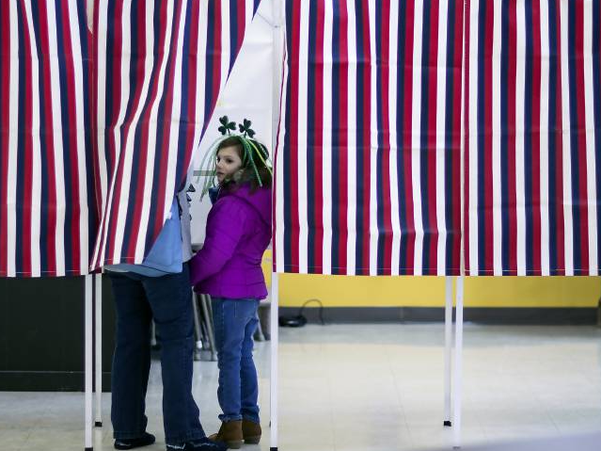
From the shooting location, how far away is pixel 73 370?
1117cm

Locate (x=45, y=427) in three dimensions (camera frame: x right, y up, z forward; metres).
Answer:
(-1.07, -0.85, 9.63)

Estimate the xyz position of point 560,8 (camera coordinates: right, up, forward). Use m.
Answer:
(1.01, 0.84, 8.93)

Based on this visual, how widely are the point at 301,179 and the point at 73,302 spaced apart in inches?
106

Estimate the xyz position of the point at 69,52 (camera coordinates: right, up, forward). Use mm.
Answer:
(-870, 650, 8654)

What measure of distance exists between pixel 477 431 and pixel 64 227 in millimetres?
2057

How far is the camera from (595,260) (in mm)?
9059

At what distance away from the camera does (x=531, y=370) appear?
12824 mm

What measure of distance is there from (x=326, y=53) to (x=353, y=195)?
553 mm

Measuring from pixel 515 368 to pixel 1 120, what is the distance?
501 centimetres

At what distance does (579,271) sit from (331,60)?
1.32 meters

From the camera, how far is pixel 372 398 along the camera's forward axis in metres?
11.1

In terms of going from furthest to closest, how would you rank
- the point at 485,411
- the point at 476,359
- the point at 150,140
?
the point at 476,359 → the point at 485,411 → the point at 150,140

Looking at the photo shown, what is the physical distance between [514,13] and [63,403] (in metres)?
3.07

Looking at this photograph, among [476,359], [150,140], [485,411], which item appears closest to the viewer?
[150,140]

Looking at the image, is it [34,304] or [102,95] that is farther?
[34,304]

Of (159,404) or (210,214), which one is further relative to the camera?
(159,404)

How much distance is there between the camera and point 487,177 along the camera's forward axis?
8.92m

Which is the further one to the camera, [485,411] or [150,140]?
[485,411]

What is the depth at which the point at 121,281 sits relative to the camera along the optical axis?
8700mm

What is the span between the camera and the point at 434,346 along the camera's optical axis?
48.6 feet

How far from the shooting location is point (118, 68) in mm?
8584

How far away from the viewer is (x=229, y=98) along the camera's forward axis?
32.2ft
